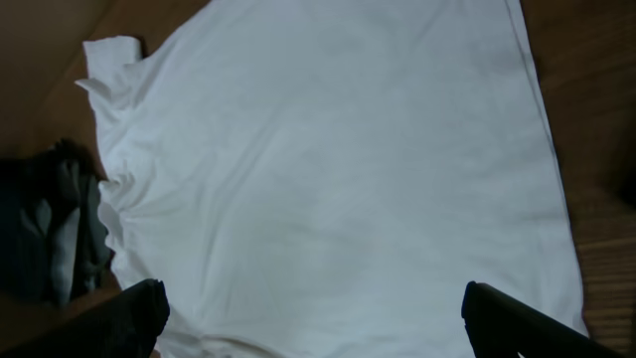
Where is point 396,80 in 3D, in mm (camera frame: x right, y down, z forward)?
(75, -91, 299)

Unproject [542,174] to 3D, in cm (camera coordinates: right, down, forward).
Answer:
(17.9, -0.3, 25.1)

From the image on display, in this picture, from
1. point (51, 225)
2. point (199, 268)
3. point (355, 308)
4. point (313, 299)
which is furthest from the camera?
point (51, 225)

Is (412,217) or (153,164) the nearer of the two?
(412,217)

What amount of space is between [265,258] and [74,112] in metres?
0.511

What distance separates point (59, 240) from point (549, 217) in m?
0.718

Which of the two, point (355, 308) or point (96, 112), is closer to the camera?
point (355, 308)

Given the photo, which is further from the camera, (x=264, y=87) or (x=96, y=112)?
(x=96, y=112)

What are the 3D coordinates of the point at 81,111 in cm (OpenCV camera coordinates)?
(-44.2, -12.5, 60.6)

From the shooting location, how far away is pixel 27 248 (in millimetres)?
579

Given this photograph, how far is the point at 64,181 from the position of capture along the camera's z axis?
1.929 ft

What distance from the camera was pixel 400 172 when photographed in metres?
0.309

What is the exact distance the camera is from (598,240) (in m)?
0.240

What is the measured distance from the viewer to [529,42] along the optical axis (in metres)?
0.244

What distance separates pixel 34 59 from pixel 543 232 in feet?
2.621

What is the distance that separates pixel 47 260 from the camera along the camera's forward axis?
1.866 feet

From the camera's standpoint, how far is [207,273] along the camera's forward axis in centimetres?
47.8

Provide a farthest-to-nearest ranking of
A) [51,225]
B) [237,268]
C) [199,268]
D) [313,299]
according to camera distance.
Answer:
[51,225] → [199,268] → [237,268] → [313,299]

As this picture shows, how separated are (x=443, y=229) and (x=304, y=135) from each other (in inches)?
6.79

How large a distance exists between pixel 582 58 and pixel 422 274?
0.217 meters

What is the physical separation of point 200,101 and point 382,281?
32.4 cm

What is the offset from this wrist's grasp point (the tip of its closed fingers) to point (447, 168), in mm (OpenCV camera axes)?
(118, -43, 192)

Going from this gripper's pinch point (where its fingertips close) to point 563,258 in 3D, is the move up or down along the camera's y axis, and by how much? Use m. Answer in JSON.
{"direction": "down", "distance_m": 0.028}

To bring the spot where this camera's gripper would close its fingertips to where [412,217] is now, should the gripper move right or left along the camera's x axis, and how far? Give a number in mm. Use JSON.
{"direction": "right", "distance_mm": 94}

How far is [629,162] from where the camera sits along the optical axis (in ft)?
0.737

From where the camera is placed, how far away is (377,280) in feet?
1.109

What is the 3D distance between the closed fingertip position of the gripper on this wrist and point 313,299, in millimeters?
309
